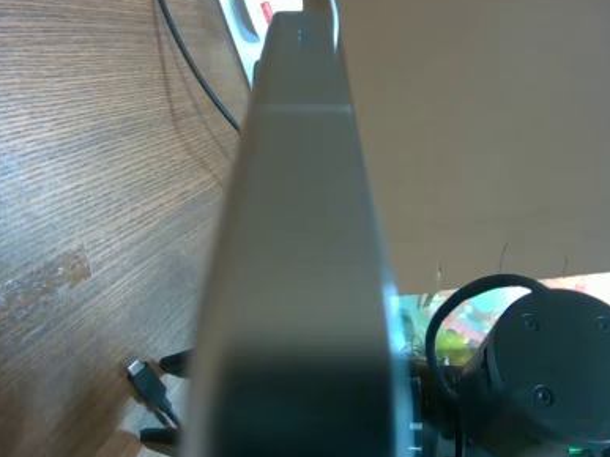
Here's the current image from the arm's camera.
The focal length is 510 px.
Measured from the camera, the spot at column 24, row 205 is 21.1 cm away.
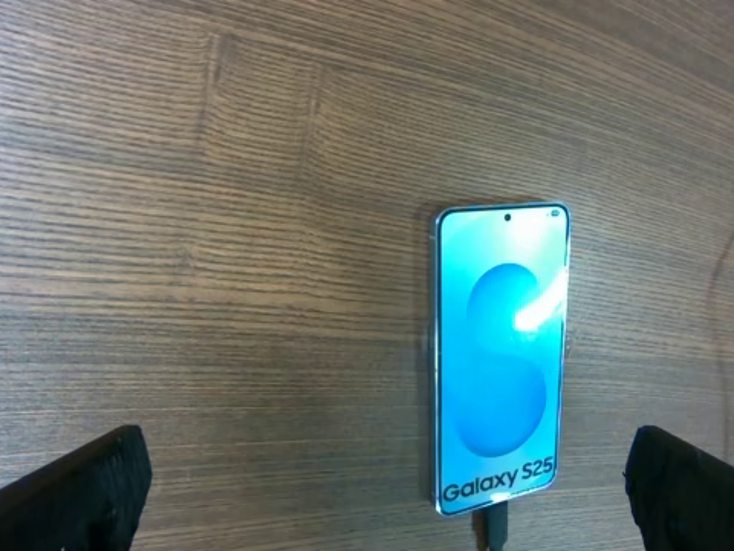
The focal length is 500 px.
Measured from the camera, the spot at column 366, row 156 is 19.6 cm away.
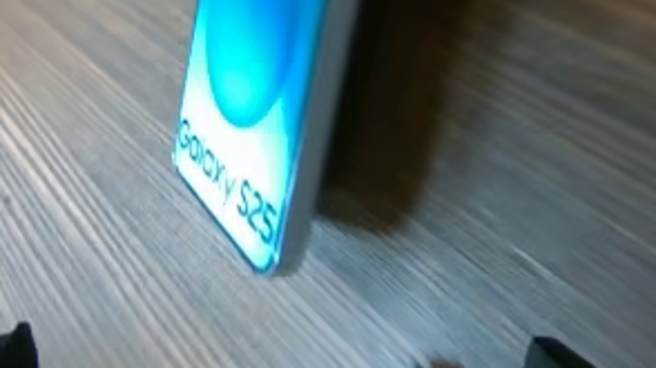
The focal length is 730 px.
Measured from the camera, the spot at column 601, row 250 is 13.1 cm away.
